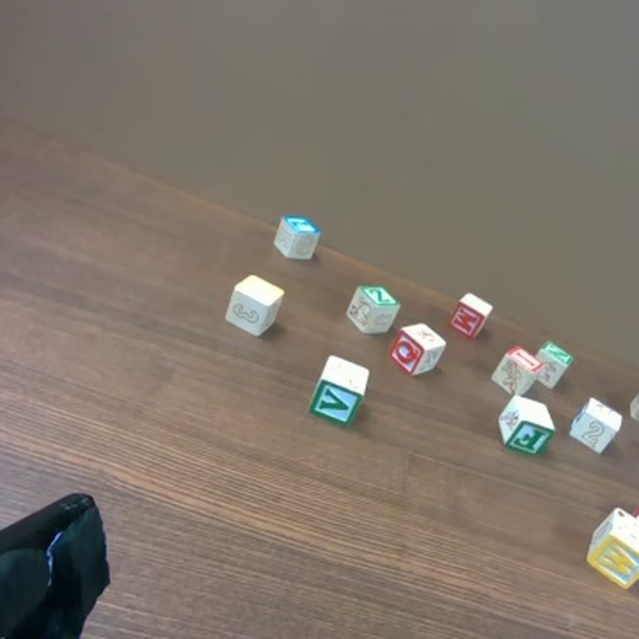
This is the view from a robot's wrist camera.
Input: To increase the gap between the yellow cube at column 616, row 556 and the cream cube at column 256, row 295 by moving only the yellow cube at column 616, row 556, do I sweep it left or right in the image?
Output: right
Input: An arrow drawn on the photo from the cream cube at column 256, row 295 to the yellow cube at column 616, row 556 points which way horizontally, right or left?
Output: right
